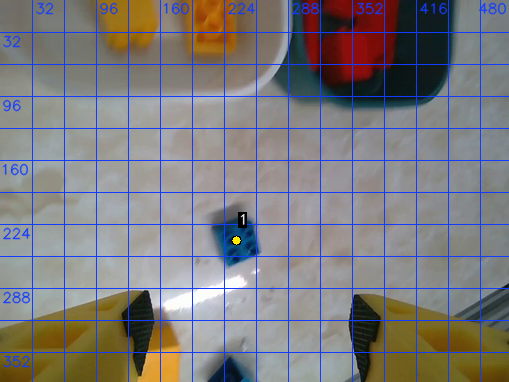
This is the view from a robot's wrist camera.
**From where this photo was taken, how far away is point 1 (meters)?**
The camera is 0.252 m from point 1.

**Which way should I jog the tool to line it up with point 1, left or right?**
From what I can see, left.

